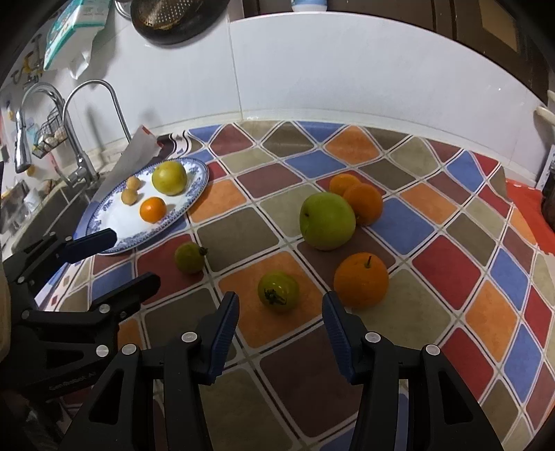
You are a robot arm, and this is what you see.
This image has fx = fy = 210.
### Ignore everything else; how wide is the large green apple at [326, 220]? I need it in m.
Roughly 0.047 metres.

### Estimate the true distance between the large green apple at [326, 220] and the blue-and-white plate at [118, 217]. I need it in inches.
Roughly 11.7 inches.

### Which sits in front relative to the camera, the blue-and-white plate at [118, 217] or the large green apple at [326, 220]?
The large green apple.

